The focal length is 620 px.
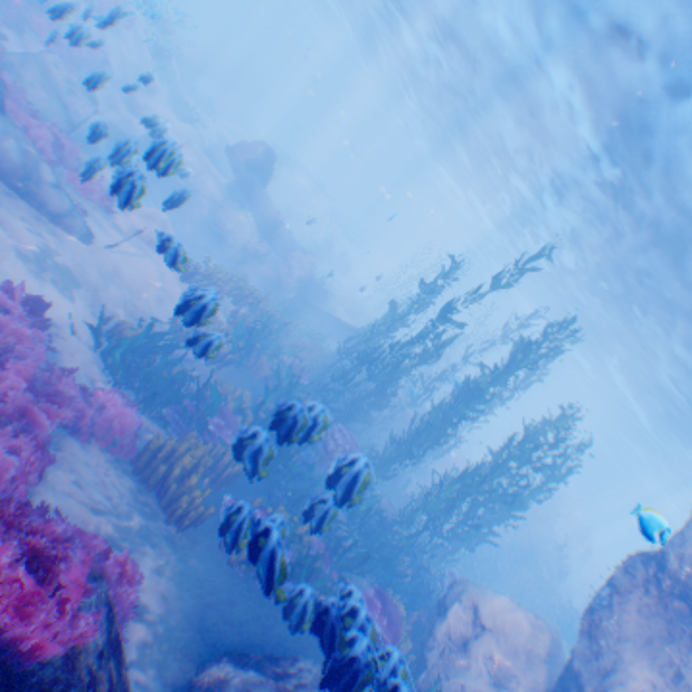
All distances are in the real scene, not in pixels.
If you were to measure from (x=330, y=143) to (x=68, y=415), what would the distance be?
65444 millimetres

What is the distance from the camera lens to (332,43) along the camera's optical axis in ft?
203

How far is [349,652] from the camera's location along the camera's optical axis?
224 inches

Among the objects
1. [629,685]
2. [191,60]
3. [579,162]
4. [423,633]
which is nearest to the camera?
[629,685]

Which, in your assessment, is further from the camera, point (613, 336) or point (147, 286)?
point (613, 336)

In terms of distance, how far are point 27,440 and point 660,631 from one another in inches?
411

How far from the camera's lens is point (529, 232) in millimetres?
36804

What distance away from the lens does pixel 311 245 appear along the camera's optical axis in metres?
43.6

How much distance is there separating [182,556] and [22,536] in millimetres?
4275

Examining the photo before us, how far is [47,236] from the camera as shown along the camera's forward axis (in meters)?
12.8

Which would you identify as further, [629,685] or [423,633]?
[423,633]

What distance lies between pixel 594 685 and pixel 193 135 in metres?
27.8

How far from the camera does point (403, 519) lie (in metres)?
14.0

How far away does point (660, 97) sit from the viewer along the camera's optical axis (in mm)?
13518

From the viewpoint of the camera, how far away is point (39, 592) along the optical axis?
445 cm

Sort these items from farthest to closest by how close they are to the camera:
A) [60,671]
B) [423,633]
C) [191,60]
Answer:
[191,60] → [423,633] → [60,671]

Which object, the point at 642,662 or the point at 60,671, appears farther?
the point at 642,662

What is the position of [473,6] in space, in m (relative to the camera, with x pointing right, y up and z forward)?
(4.60, 12.26, 20.52)

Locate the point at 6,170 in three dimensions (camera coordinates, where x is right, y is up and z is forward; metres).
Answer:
(-6.39, 3.48, 12.65)

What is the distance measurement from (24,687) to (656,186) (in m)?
18.1

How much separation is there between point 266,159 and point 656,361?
21.4m

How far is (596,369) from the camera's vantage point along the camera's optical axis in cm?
4772

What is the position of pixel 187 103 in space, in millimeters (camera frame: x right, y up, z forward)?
(-7852, 12575, 31763)
